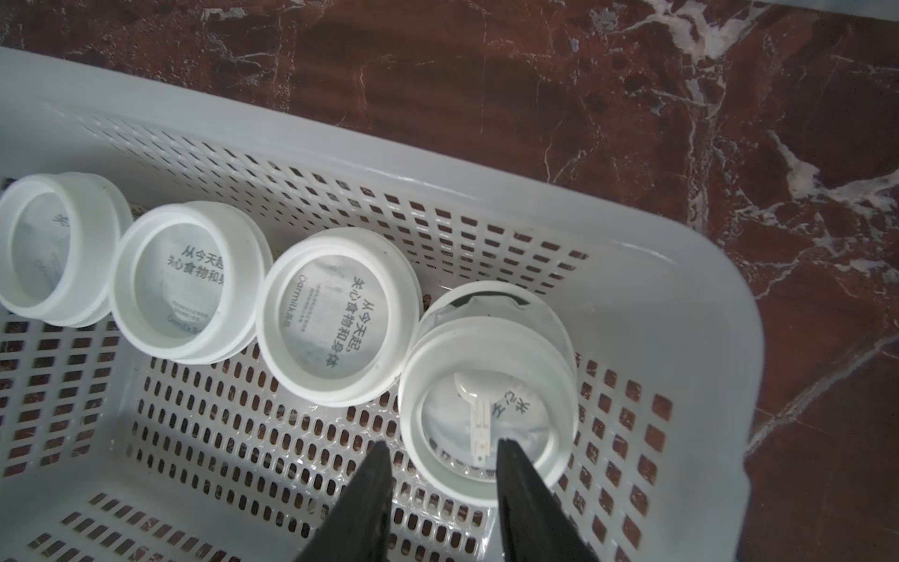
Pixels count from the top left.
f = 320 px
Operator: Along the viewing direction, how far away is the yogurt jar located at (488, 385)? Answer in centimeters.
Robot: 12.6
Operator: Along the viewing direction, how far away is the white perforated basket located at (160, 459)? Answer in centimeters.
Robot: 22.7
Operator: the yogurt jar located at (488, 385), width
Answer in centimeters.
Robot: 6.7
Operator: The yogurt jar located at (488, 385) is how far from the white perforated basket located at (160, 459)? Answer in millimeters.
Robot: 256
